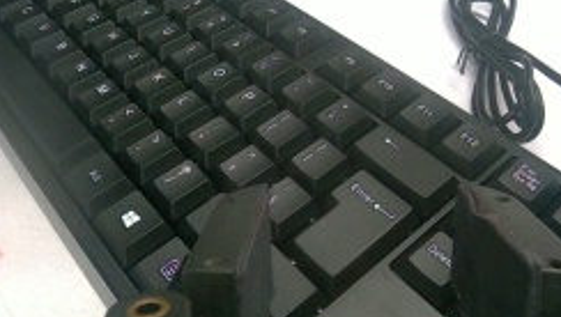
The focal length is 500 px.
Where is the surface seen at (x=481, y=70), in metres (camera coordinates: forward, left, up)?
(0.212, -0.087, 0.038)

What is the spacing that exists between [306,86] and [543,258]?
127mm

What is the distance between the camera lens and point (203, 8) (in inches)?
8.91

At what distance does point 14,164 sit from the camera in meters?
0.201

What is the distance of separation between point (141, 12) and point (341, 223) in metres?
0.140

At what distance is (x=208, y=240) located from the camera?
82mm

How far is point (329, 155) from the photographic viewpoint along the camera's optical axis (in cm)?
16.1

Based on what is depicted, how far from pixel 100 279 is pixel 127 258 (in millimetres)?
23

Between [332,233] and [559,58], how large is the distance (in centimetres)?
15.4

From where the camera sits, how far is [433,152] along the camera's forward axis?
0.164 meters

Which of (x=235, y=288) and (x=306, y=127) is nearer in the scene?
(x=235, y=288)

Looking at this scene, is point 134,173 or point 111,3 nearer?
point 134,173

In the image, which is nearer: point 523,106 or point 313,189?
point 313,189

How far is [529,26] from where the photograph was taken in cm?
24.0

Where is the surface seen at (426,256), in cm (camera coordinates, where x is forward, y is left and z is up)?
(13.4, -4.0, -2.7)

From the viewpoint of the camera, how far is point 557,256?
0.068 m

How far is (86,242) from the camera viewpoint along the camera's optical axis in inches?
6.12

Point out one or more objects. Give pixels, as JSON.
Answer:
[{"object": "coiled cable", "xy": [493, 60]}]
